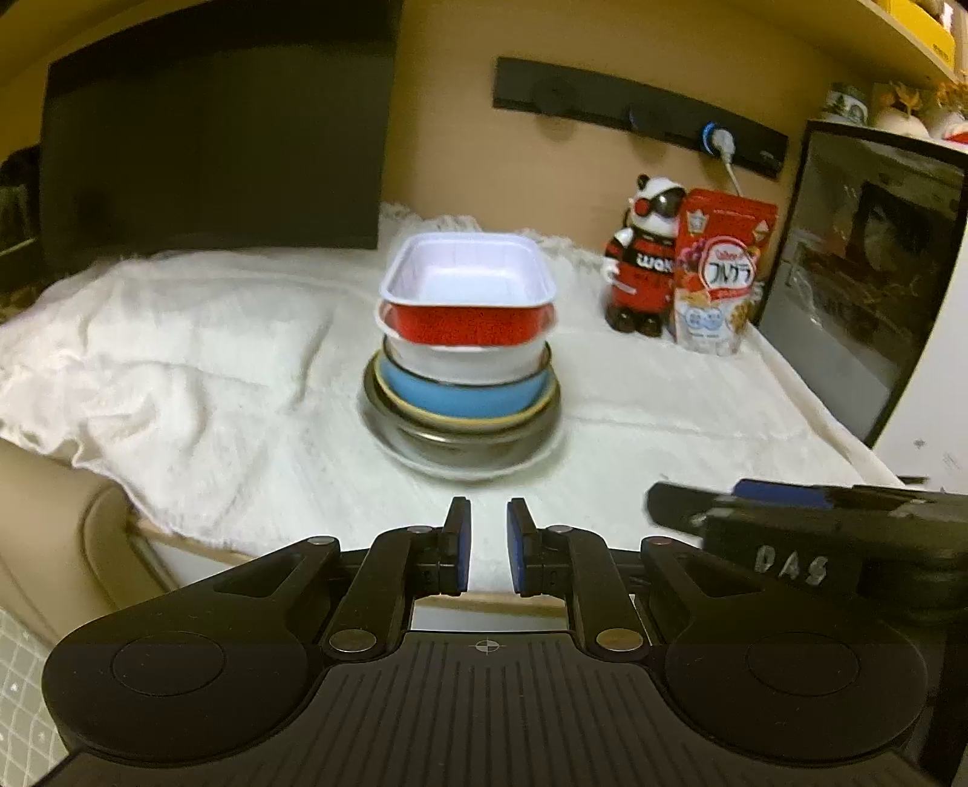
> Which of the metal bowl at column 460, row 444 and the dark screen is the camera farther from?
the dark screen
> ok so the red cereal bag and the blue bowl at column 460, row 399, which one is further away from the camera in this shot
the red cereal bag
> Of the red rectangular tray and the dark cabinet, which sits deeper in the scene?
the dark cabinet
> Let me know the depth of the white bowl at column 466, row 364.
roughly 31.5 cm
> What's the minimum gripper opening that fits around the red rectangular tray?
roughly 2.6 cm
